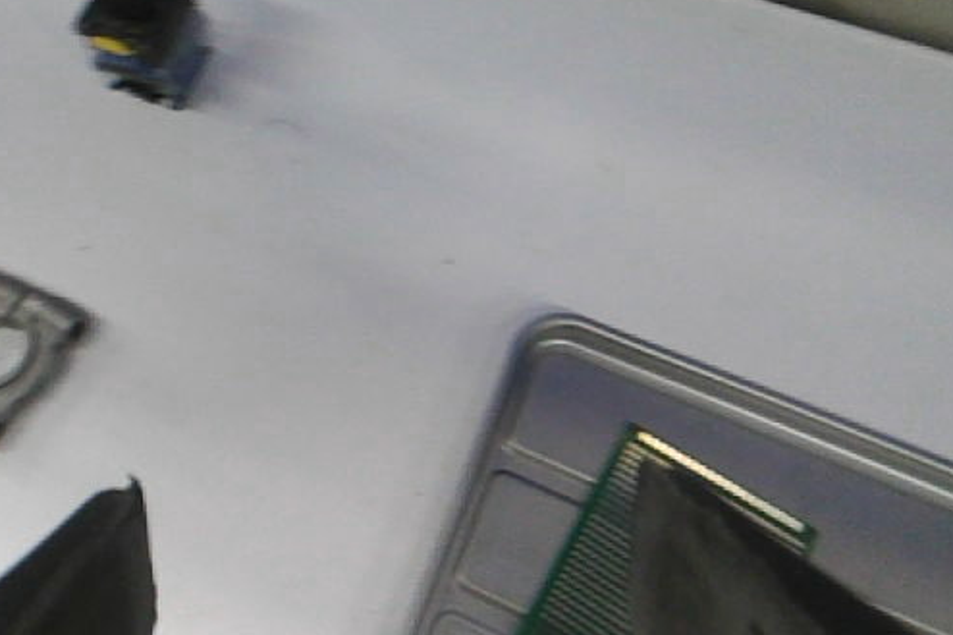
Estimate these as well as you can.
Compared with the jaws, the grey metal tray @ [903, 522] is off to the right.
Only counting the approach direction, the grey metal tray @ [903, 522] is forward of the fingertip plane by 14.4 centimeters.
